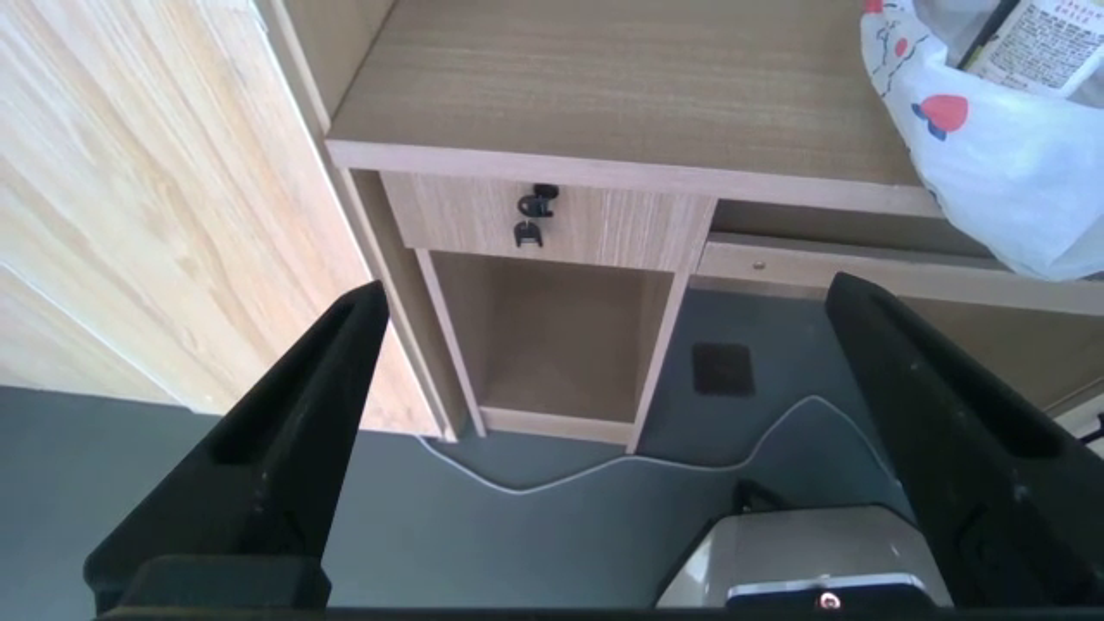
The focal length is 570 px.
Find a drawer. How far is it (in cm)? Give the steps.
Position in the image: (611, 226)
Edges: (394, 209), (704, 235)
Span in the image = √((704 − 394)² + (235 − 209)²) = 311 px
Real span ≈ 28.7 cm
Distance = focal length × real span / span in the image = 570 × 28.7 / 311 = 52.6 cm
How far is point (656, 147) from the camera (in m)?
0.442
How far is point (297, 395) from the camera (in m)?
0.098
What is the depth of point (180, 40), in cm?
39.0
